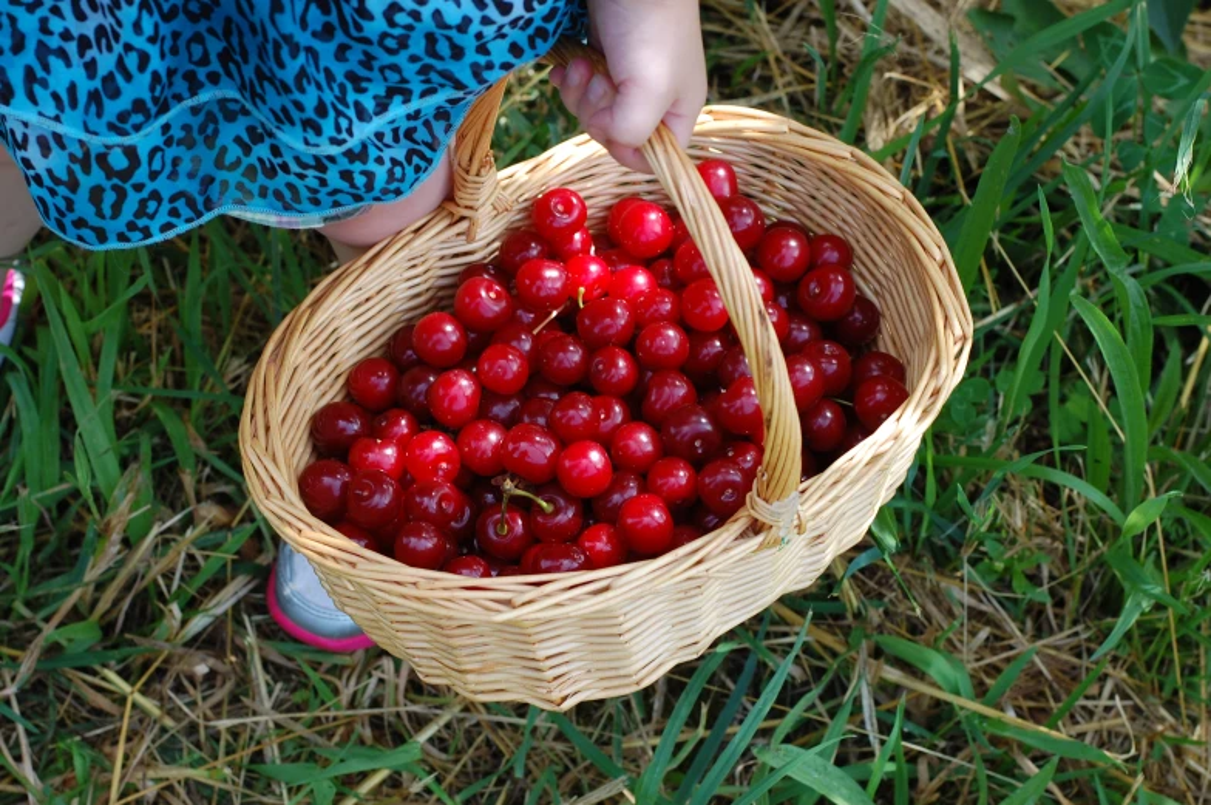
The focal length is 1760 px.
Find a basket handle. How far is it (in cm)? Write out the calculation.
Position in the image: (719, 263)
Endpoints: (501, 82), (797, 499)
Apparent size = √((797 − 501)² + (499 − 82)²) = 511 px
Real size ≈ 17.8 cm
Distance from the camera = focal length × real size / apparent size = 1760 × 17.8 / 511 = 61.3 cm
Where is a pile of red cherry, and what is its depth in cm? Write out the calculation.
Position in the image: (592, 396)
Endpoints: (305, 498), (865, 298)
Apparent size = √((865 − 305)² + (498 − 298)²) = 595 px
Real size ≈ 24.6 cm
Distance from the camera = focal length × real size / apparent size = 1760 × 24.6 / 595 = 72.8 cm
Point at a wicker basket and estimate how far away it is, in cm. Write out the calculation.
Position in the image: (685, 580)
Endpoints: (320, 574), (938, 240)
Apparent size = √((938 − 320)² + (574 − 240)²) = 702 px
Real size ≈ 26.9 cm
Distance from the camera = focal length × real size / apparent size = 1760 × 26.9 / 702 = 67.4 cm
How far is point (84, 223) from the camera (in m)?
0.663
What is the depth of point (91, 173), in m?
0.645
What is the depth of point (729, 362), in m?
0.728
